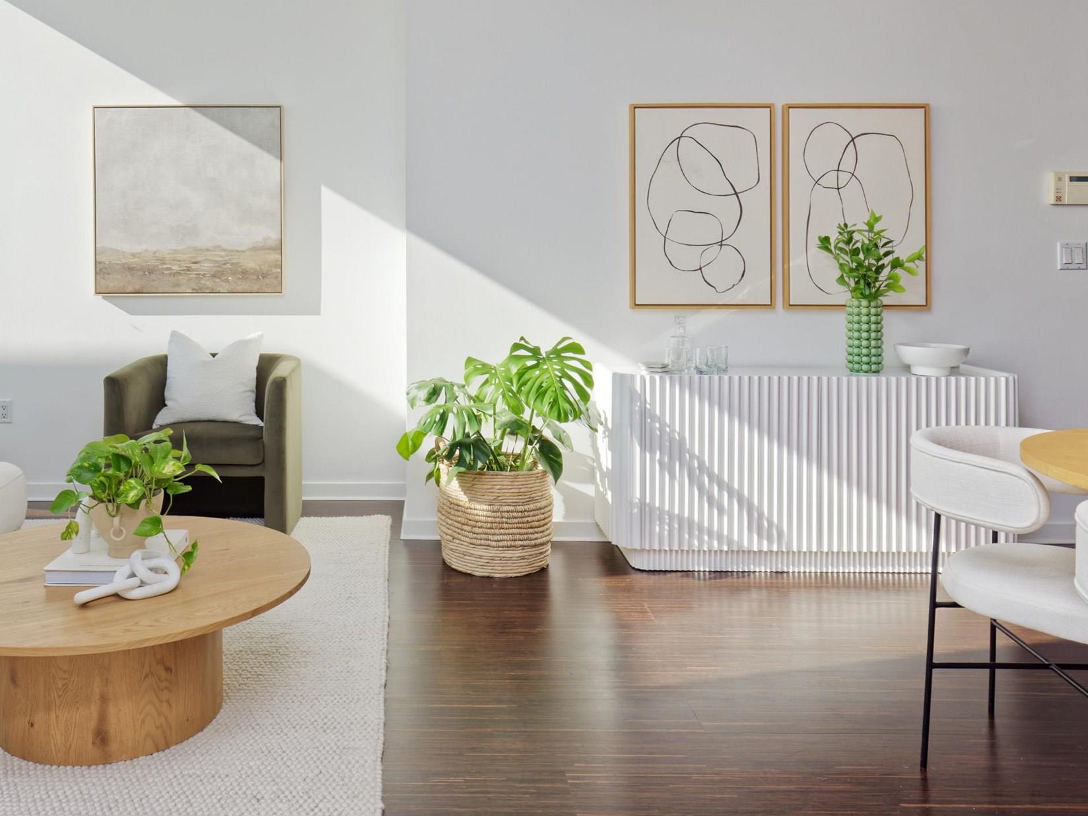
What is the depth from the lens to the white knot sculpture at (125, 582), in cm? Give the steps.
Edges: (75, 594), (178, 584)
Physical size across the view ~ 25.9 cm
Apparent size = sqrt((178 - 75)**2 + (594 - 584)**2) = 103 px
Focal length ~ 1000 px
Depth = focal length * physical size / apparent size = 1000 * 25.9 / 103 = 251.5 cm
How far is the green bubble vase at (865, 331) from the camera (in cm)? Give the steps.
Edges: (864, 300), (865, 374)
Physical size across the view ~ 29.7 cm
Apparent size = sqrt((865 - 864)**2 + (374 - 300)**2) = 74 px
Depth = focal length * physical size / apparent size = 1000 * 29.7 / 74 = 401.4 cm
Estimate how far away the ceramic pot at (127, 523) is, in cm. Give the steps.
Edges: (90, 511), (162, 511)
Physical size across the view ~ 18.7 cm
Apparent size = 162 - 90 = 72 px
Depth = focal length * physical size / apparent size = 1000 * 18.7 / 72 = 259.7 cm
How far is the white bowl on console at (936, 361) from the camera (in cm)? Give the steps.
Edges: (896, 352), (969, 352)
Physical size across the view ~ 29.5 cm
Apparent size = 969 - 896 = 73 px
Depth = focal length * physical size / apparent size = 1000 * 29.5 / 73 = 404.1 cm
